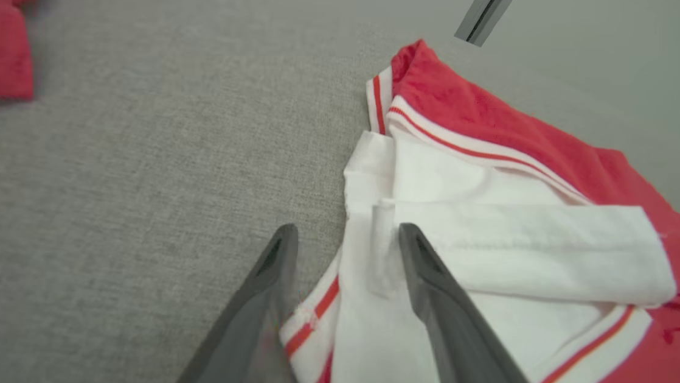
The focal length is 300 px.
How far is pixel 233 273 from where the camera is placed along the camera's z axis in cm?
10.4

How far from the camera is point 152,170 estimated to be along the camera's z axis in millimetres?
119

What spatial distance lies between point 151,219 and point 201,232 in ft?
0.06

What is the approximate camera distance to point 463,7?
0.58 meters

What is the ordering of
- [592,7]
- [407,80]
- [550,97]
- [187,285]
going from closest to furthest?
[187,285]
[407,80]
[550,97]
[592,7]

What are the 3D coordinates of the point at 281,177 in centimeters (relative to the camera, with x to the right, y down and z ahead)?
(-2.5, -0.6, 13.1)

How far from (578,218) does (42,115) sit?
0.718 ft

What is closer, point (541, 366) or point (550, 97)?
point (541, 366)

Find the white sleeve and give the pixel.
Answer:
(502, 252)

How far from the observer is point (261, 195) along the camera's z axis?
0.12 metres

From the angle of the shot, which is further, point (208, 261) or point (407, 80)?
point (407, 80)

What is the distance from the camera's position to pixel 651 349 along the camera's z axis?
0.362ft

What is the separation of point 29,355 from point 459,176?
0.523ft

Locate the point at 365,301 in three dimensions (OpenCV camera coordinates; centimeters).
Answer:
(0.9, 3.8, 10.1)

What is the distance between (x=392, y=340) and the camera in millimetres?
94

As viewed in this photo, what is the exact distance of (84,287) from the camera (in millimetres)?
92

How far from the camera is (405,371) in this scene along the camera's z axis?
0.292 feet

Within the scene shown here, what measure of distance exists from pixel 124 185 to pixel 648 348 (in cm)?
22.3
